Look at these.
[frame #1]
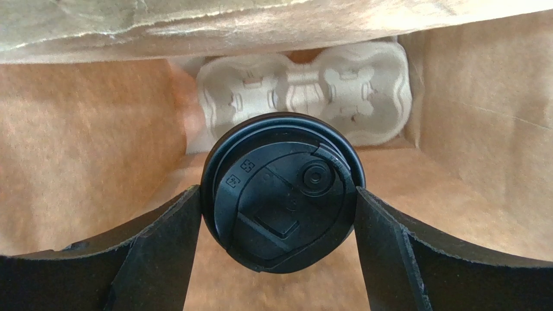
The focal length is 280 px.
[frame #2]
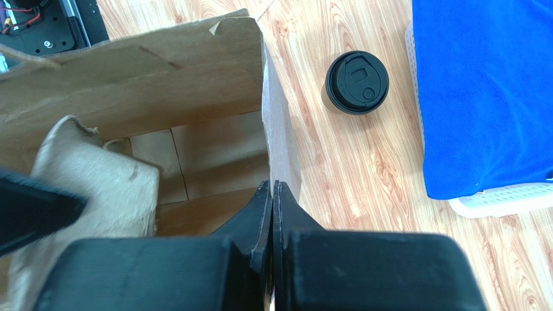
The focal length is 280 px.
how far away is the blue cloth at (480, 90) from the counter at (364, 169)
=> 7.8 inches.
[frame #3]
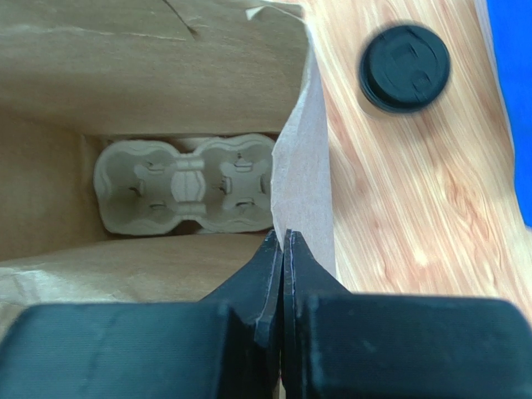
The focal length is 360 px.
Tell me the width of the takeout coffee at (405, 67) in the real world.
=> 3.3 inches.
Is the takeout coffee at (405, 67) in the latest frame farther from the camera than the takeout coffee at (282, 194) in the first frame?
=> Yes.
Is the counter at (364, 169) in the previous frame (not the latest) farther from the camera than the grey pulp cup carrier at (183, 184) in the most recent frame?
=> Yes.
